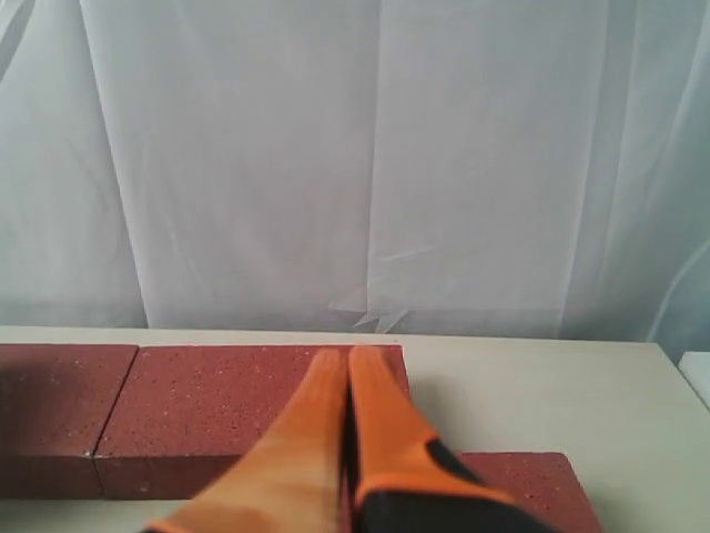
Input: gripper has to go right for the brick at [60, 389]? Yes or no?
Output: no
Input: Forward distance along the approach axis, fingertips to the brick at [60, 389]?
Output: about 27.6 cm
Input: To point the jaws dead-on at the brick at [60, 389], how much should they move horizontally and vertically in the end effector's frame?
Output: left 23.2 cm / down 19.2 cm
